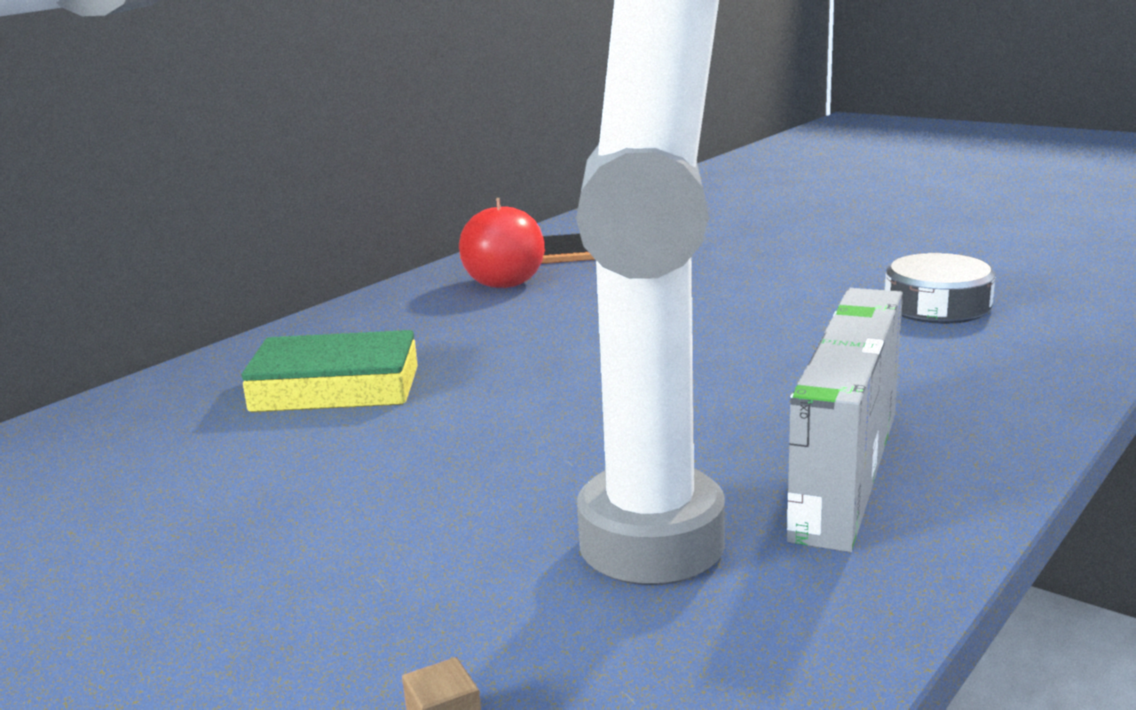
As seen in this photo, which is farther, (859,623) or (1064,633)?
(1064,633)

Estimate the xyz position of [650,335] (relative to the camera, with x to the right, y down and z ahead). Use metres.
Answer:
(0.040, -0.010, 0.535)

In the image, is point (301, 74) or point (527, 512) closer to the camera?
point (527, 512)

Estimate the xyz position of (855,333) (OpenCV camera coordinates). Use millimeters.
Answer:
(166, -13, 646)

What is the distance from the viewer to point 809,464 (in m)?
0.581

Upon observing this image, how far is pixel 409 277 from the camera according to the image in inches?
42.56

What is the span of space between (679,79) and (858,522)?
0.867 ft

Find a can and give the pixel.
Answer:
(942, 287)

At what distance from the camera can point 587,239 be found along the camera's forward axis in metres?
0.508

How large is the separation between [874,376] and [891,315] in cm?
7.5

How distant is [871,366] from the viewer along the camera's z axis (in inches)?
23.64

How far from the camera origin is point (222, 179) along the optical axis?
0.945m

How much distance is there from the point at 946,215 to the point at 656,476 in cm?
74.7

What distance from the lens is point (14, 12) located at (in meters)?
0.628

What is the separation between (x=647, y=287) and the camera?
526 mm

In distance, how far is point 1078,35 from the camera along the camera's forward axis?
1.518 metres

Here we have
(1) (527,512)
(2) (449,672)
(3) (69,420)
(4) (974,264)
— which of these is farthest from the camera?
(4) (974,264)

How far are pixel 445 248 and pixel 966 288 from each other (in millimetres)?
535
